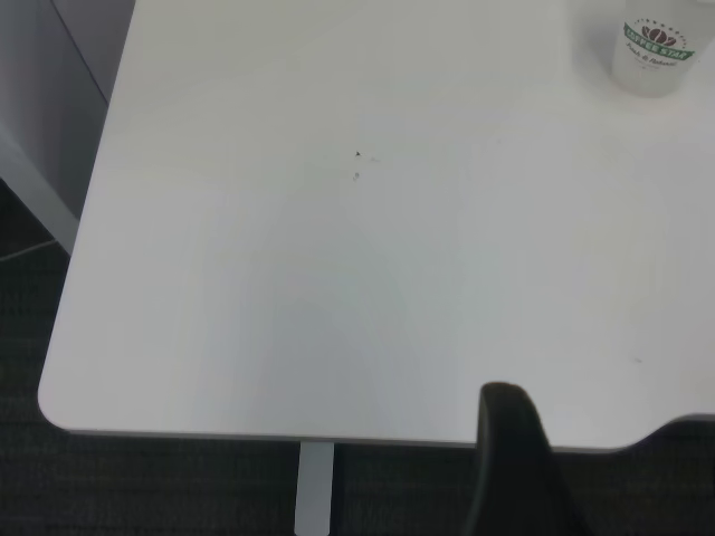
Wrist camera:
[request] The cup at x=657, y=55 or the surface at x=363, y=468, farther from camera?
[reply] surface at x=363, y=468
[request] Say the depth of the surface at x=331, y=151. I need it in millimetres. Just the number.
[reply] 563
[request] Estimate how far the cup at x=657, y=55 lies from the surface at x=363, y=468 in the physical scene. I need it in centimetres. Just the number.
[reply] 105
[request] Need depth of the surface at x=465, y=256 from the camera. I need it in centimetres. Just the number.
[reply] 52
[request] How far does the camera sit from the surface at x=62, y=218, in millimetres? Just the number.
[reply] 652
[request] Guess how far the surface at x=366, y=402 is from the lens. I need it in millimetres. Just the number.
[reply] 468
